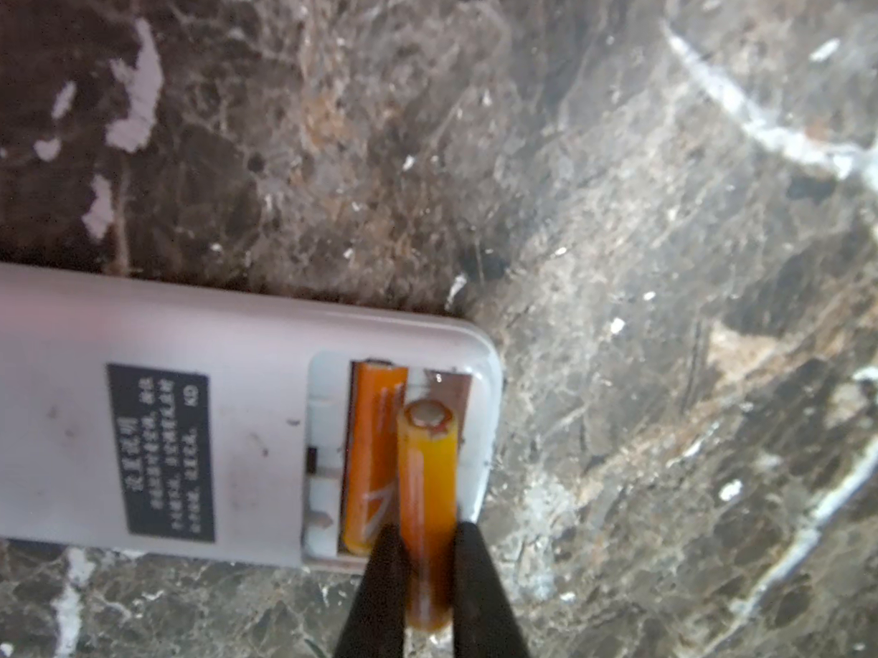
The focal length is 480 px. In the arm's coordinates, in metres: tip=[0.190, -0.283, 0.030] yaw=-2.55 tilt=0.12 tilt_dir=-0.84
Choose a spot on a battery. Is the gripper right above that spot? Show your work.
Battery: pixel (427, 505)
Spot straight below the gripper: (421, 552)
Gap right in the image ≈ 0.002 m
Gap up in the image ≈ 0.017 m
Image right, in the arm's axes = (cos(yaw), sin(yaw)) = (cos(-2.55), sin(-2.55)) = (-0.830, -0.558)
Image up, in the arm's axes = (-sin(yaw), cos(yaw)) = (0.558, -0.830)
Move = gap right · image right + gap up · image up = 0.002 · (-0.830, -0.558) + 0.017 · (0.558, -0.830) = (0.008, -0.015) m
Goal = tip + move = (0.190, -0.283) + (0.008, -0.015) = (0.198, -0.298) m
Distance to move = √(0.008² + (-0.015)²) = 0.017 m
Lined up (within 0.02 m)? 0.017 < 0.02, so yes
